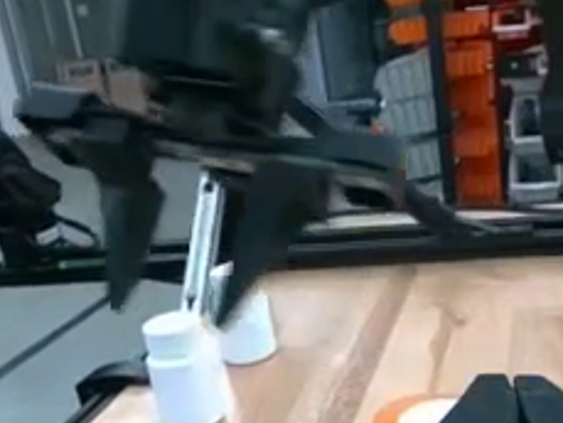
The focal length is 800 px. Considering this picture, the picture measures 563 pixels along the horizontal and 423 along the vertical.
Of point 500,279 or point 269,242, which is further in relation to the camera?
point 500,279

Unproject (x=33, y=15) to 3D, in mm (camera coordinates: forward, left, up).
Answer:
(5026, 1397, 1121)

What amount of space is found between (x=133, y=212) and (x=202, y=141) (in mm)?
46

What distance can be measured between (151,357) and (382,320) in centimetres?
20.5

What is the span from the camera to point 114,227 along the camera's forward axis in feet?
1.24

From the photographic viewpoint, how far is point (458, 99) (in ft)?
8.35

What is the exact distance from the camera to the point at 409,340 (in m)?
0.59

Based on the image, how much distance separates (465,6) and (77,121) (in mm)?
2299

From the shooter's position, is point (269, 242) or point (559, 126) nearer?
point (269, 242)

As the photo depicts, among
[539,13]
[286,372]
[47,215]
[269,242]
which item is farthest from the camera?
[47,215]

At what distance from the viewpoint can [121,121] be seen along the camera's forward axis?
0.39m

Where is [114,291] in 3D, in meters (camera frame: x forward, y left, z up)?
(0.376, 0.073, -0.037)

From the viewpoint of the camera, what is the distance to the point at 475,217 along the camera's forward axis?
83.1 cm

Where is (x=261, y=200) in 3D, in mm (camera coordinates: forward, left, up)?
(358, 7, 4)

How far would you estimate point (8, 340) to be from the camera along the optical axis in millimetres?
3094

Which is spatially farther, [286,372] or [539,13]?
[539,13]

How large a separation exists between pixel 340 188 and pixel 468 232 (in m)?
0.43

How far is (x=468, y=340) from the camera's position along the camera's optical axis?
1.878 ft

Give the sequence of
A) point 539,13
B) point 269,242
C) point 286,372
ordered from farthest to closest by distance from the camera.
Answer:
1. point 539,13
2. point 286,372
3. point 269,242

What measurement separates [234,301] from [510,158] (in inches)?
86.91

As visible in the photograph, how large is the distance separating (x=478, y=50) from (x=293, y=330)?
201.0cm

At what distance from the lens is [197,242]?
77.4cm

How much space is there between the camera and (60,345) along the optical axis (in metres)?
2.96
